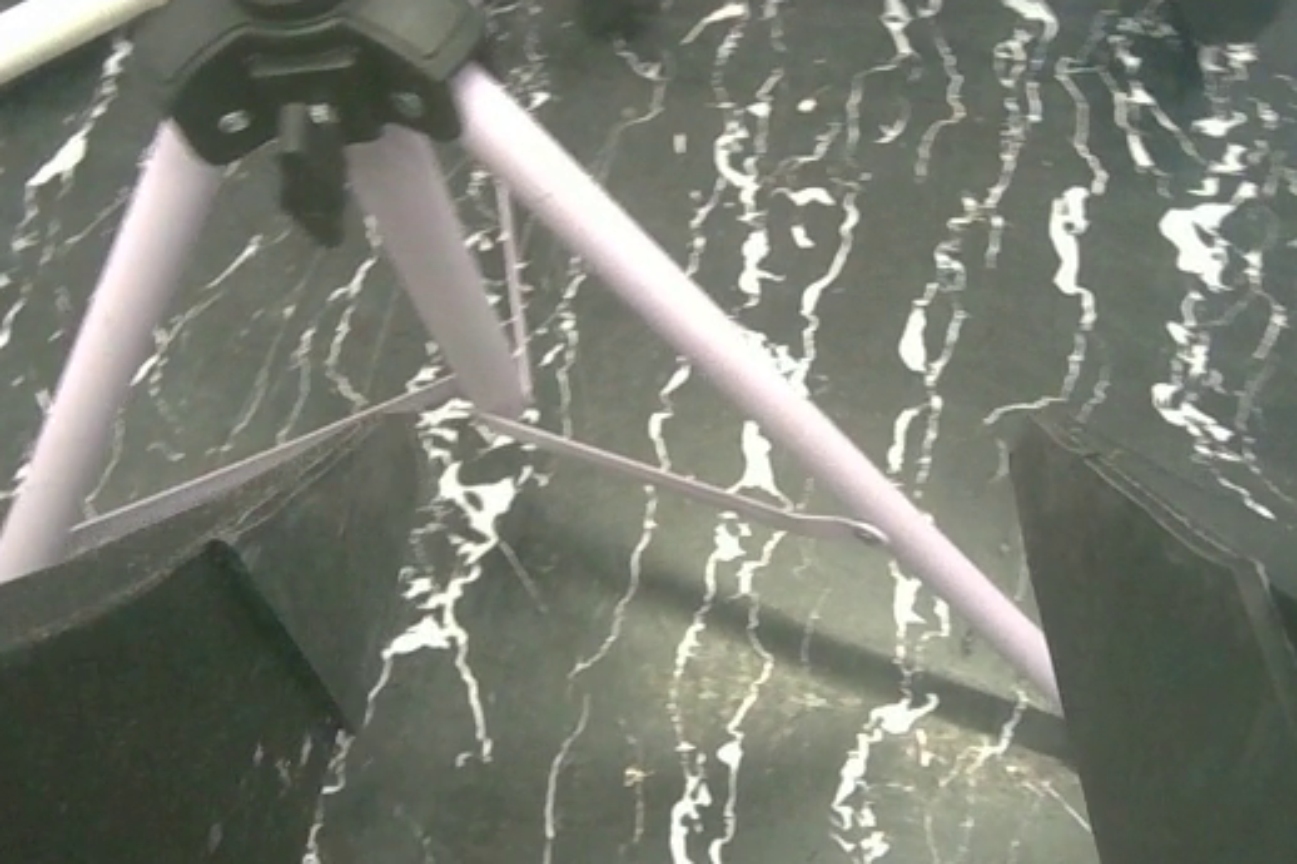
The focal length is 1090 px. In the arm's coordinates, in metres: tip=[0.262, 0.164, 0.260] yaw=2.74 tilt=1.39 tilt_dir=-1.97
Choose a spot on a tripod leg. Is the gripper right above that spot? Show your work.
Tripod leg: pixel (176, 184)
Going straight down, the gripper lands at: (708, 713)
Gap right in the image ≈ -0.095 m
Gap up in the image ≈ 0.061 m
Image right, in the arm's axes = (cos(yaw), sin(yaw)) = (cos(2.74), sin(2.74)) = (-0.920, 0.391)
Image up, in the arm's axes = (-sin(yaw), cos(yaw)) = (-0.391, -0.920)
Move = gap right · image right + gap up · image up = -0.095 · (-0.920, 0.391) + 0.061 · (-0.391, -0.920) = (0.064, -0.093) m
New position = tip + move = (0.262, 0.164) + (0.064, -0.093) = (0.326, 0.071) m
Distance to move = √(0.064² + (-0.093)²) = 0.113 m
Lined up (within 0.02 m)? 0.113 ≥ 0.02, so no
